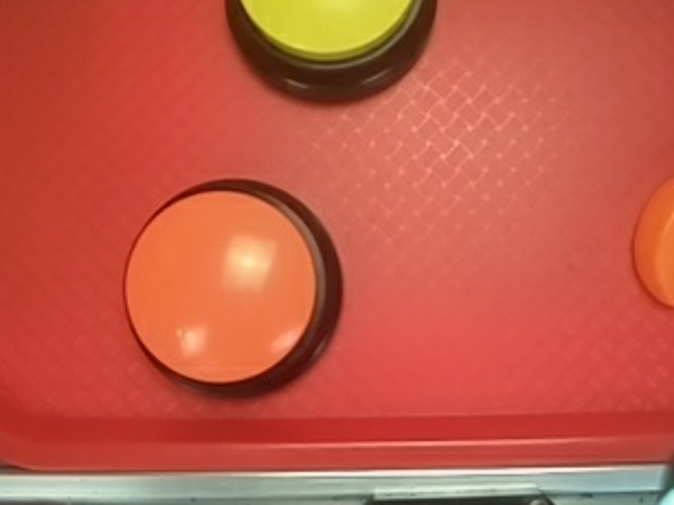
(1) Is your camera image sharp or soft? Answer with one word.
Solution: Soft
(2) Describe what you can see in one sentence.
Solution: A textured surface with a raised edge holds round, button-like objects with domed tops, one of them cut off at the top of the view and another at the right.
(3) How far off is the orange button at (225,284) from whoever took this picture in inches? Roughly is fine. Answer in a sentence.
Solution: It's about 11 inches away.
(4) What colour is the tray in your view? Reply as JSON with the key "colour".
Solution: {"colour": "red"}
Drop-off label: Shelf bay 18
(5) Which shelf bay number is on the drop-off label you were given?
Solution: Shelf bay 18
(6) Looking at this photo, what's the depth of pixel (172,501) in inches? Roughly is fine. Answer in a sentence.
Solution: I'd say 12 inches.
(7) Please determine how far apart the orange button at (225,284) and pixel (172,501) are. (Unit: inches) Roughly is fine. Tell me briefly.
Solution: Looks like 4 inches.
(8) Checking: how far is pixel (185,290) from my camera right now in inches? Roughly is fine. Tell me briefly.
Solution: Looks like 11 inches.
